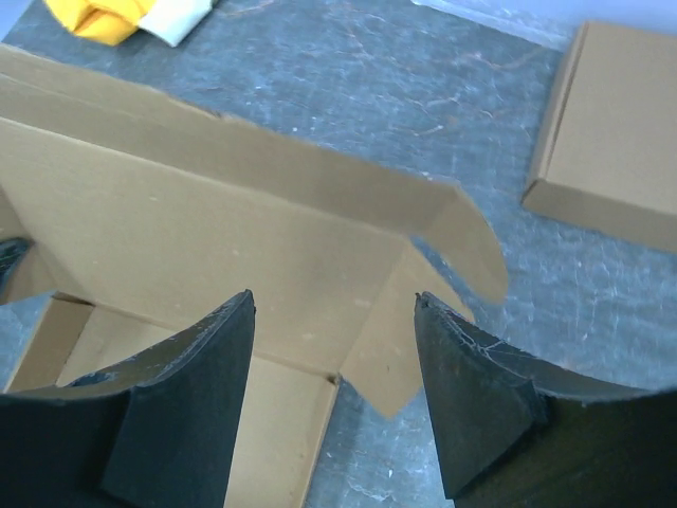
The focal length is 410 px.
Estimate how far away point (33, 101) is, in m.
0.195
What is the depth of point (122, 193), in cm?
23.4
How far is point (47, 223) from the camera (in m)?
0.277
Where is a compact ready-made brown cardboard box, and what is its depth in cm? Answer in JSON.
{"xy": [619, 139], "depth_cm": 37.4}
